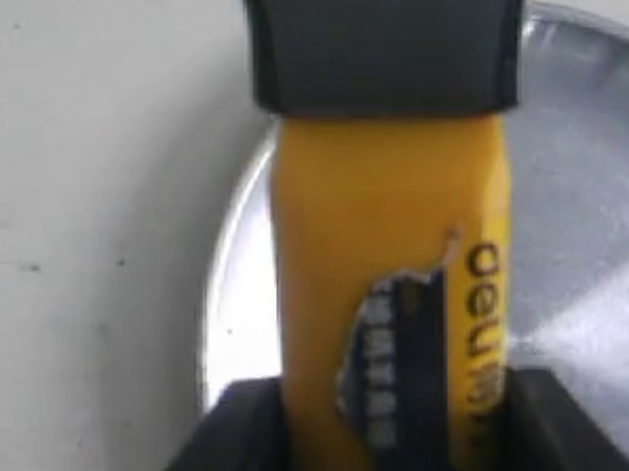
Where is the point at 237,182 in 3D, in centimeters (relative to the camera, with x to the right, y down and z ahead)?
(-2.2, -1.5, 30.0)

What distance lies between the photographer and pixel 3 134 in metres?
0.284

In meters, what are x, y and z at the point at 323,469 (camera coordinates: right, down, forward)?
(0.001, 0.023, 0.103)

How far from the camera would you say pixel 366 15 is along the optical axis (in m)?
0.085

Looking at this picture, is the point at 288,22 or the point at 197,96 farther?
the point at 197,96

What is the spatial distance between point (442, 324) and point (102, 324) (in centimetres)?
20.4

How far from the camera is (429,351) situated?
9.7 centimetres

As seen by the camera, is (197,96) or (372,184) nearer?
(372,184)

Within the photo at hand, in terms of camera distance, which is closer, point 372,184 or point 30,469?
point 372,184

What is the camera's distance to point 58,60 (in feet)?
0.950

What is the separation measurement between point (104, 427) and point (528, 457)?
20.5 cm

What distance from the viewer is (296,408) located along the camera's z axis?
103 mm

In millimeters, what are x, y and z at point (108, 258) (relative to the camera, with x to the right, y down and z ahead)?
(-56, 6, 289)

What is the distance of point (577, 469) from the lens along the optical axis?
9.1cm

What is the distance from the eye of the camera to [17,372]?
28.0 centimetres

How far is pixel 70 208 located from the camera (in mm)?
287

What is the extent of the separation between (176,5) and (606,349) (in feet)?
0.556

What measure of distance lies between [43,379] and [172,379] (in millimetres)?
33

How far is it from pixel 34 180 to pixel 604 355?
179 millimetres

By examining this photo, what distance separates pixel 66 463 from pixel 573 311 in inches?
6.14

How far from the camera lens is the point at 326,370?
0.099 meters
